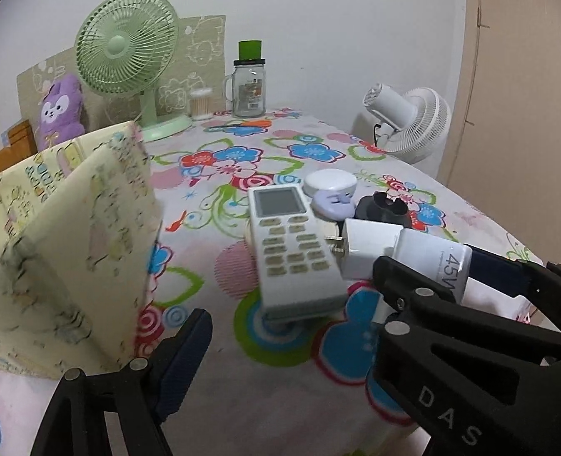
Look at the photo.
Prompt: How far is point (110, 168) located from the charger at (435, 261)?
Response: 189 mm.

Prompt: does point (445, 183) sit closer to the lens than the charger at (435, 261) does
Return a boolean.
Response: False

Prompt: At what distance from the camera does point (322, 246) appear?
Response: 153 mm.

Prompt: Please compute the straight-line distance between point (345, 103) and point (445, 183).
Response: 745 mm.

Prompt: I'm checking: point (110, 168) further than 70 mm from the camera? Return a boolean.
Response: True

